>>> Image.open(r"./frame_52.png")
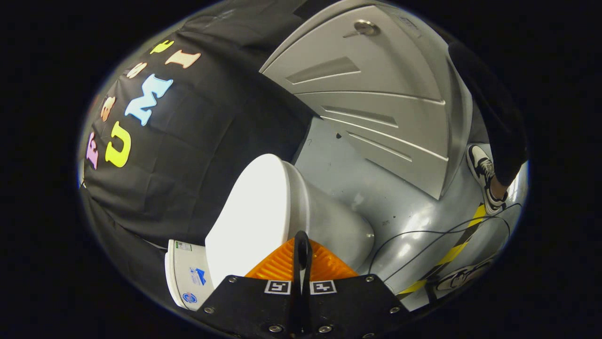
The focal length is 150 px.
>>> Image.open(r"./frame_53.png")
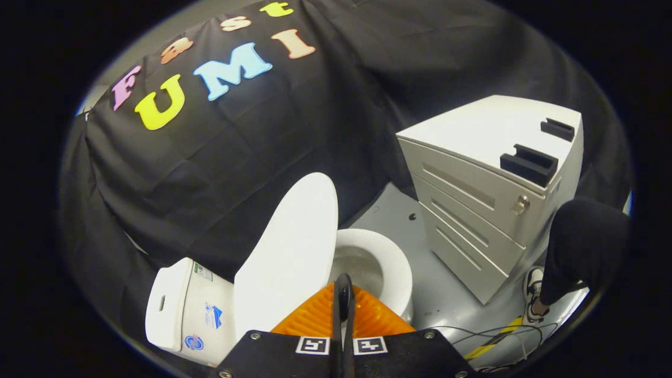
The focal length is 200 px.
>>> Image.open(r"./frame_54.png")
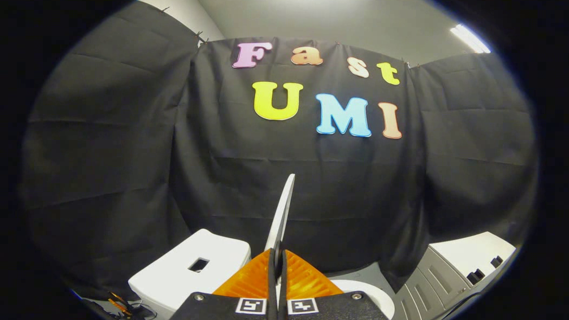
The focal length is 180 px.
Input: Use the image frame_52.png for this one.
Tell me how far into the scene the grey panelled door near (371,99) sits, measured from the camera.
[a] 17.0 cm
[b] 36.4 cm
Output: a
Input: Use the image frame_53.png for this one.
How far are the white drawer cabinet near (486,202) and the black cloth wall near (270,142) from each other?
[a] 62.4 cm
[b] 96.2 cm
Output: b
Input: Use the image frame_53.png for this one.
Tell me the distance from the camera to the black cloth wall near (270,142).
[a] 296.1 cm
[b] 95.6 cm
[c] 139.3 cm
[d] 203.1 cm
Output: b
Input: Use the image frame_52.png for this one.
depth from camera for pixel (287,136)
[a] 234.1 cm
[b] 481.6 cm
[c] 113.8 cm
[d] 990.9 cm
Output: c
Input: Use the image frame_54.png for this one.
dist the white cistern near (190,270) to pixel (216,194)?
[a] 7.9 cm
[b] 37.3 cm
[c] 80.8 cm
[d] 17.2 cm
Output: c
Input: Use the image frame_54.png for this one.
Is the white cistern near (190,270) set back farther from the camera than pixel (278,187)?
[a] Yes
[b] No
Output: b
